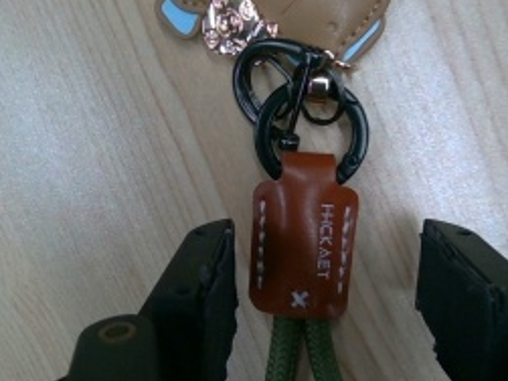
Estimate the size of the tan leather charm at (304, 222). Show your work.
Actual span ≈ 3.9 cm
Edges: (300, 317), (308, 153)
Span in the image = sqrt((308 - 300)^2 + (317 - 153)^2) = 164 px
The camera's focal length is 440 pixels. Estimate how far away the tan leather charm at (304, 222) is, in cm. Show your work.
Distance from the camera = focal length * actual span / span in the image = 440 * 3.9 / 164 = 10.5 cm
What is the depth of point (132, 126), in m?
0.12
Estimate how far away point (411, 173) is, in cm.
11.3
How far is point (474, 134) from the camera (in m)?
0.11
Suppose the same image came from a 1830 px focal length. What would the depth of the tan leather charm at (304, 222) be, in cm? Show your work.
Distance from the camera = focal length * actual span / span in the image = 1830 * 3.9 / 164 = 43.5 cm
